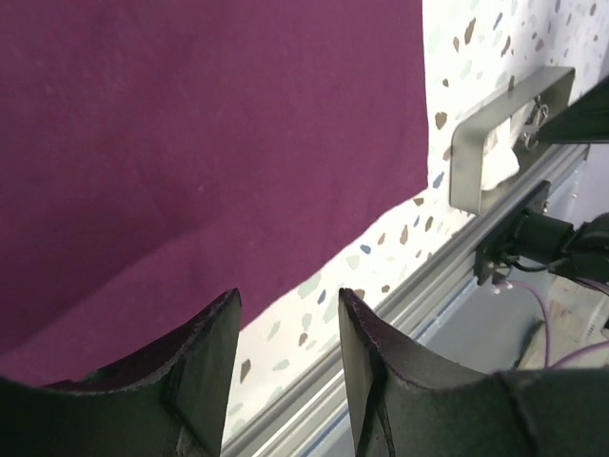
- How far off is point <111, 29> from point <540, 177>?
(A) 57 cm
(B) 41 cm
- A
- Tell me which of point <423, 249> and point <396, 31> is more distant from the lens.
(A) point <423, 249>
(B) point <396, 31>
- A
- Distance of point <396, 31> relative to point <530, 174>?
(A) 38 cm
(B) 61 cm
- A
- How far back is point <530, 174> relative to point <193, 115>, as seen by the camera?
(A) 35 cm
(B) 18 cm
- A
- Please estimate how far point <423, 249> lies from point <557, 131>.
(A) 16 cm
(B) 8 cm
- A
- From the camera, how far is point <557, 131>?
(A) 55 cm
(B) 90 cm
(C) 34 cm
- C
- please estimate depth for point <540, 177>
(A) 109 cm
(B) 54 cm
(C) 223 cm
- B
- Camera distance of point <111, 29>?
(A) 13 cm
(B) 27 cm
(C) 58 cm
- A
